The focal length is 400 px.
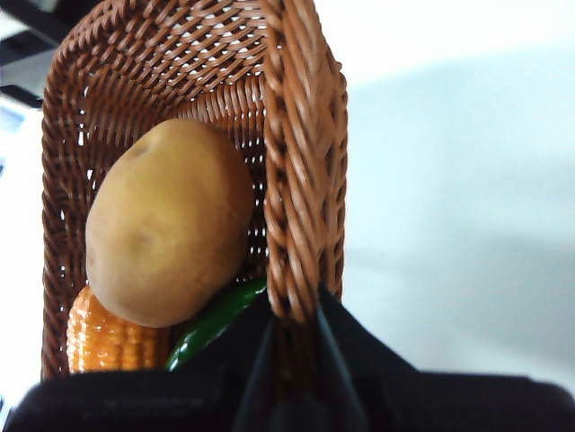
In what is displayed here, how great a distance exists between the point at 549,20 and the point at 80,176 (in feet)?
1.079

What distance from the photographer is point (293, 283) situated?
0.353 feet

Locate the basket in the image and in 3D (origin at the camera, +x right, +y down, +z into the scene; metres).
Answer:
(301,153), at (0.002, -0.016, 0.109)

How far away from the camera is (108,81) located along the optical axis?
0.236 m

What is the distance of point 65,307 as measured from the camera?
0.222m

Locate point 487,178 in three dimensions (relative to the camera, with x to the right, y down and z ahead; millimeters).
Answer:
(130, -24, 274)

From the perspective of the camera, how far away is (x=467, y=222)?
0.273 meters

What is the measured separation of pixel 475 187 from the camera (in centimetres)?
27.7

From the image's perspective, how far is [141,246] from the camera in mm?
155

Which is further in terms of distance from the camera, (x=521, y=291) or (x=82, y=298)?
(x=521, y=291)

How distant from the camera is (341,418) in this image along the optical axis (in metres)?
0.085

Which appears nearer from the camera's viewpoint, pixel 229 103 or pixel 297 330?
pixel 297 330

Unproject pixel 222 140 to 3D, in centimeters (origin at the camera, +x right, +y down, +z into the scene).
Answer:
(-3.2, -3.3, 17.9)

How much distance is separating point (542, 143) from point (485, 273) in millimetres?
92

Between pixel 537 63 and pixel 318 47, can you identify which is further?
pixel 537 63

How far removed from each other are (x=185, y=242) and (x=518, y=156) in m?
0.225

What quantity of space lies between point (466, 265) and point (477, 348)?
0.168 feet

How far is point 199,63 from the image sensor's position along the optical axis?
0.217 m
